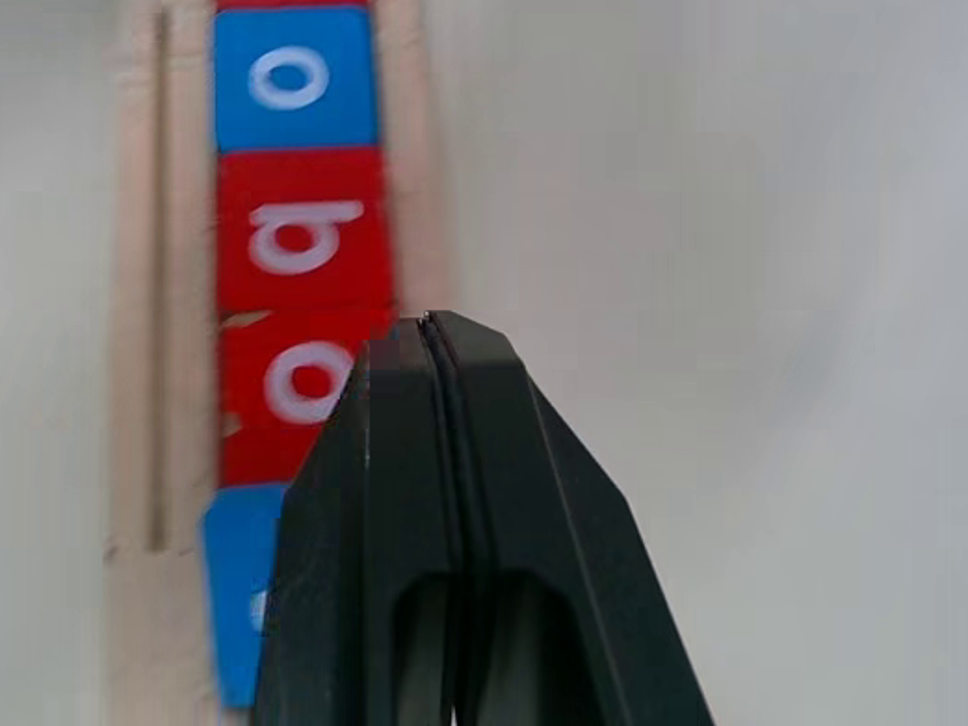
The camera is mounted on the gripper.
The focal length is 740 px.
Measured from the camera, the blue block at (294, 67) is 6 in away.
